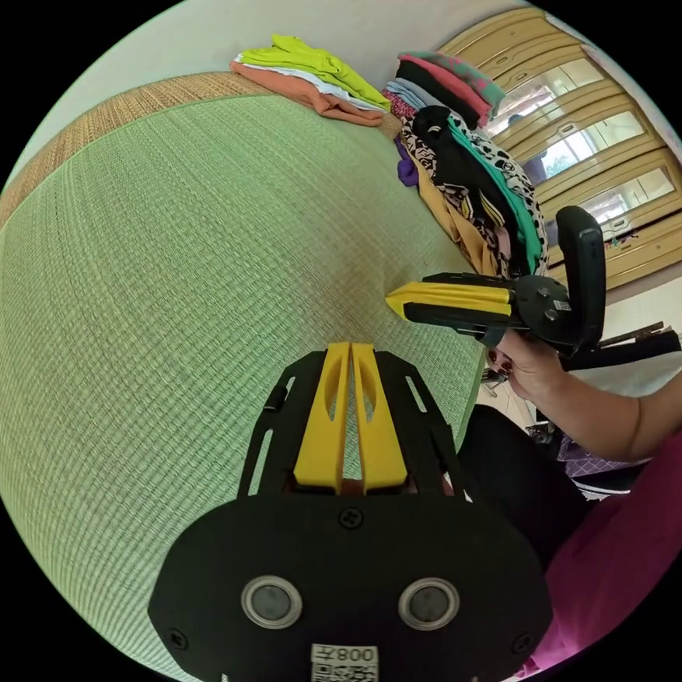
Of pixel (384, 289) and pixel (426, 176), the more distant from the viewpoint is pixel (426, 176).
By my estimate, pixel (449, 233) is 0.40 m from the camera.
The range from the camera to pixel (515, 218) is 0.35 m.
Comparing pixel (386, 290) with pixel (480, 368), the object at greater depth is pixel (480, 368).
The direct distance between pixel (426, 176) and pixel (449, 233) works out to 0.15 m.
The distance between the lens and pixel (425, 180) is 0.38 m.
